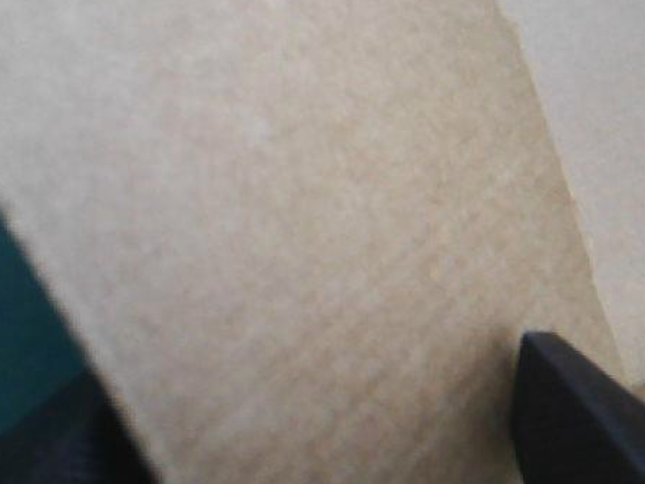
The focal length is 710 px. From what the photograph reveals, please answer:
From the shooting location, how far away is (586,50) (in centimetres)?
18.8

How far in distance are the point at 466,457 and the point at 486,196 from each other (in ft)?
0.16

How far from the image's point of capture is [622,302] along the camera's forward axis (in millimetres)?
207

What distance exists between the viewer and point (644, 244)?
0.20m

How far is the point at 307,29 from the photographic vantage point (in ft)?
0.34

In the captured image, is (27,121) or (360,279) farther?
(360,279)

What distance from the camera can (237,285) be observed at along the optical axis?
0.283ft

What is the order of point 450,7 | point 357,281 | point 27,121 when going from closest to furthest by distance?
point 27,121 → point 357,281 → point 450,7

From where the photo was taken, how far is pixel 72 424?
88mm

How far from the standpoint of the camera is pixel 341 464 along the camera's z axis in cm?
9.6

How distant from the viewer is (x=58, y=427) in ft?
0.29

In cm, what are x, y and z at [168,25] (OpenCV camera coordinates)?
(-1.8, -2.6, 8.3)

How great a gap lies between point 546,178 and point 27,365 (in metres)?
0.14

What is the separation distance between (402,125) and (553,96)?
9.0 cm

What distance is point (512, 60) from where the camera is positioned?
0.536 feet

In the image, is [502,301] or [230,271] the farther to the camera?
[502,301]

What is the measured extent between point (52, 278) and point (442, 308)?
2.58 inches

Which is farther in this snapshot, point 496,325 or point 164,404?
point 496,325

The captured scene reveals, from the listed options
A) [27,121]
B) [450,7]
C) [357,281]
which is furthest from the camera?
[450,7]

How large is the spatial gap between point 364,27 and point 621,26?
0.349 feet

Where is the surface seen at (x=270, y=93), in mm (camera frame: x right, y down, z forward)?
(-7, -20, 94)

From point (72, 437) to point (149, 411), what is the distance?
1.5 centimetres

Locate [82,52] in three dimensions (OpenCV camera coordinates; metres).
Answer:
(-0.026, -0.020, 0.075)
